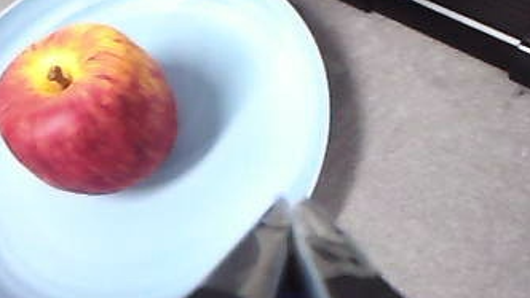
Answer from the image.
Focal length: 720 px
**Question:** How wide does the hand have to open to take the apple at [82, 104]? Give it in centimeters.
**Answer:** 6.8 centimeters.

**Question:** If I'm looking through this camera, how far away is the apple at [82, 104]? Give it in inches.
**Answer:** 11.2 inches.

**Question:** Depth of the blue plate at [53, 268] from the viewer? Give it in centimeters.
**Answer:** 32.4 centimeters.

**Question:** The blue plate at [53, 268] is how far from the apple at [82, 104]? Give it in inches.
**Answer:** 3.5 inches.

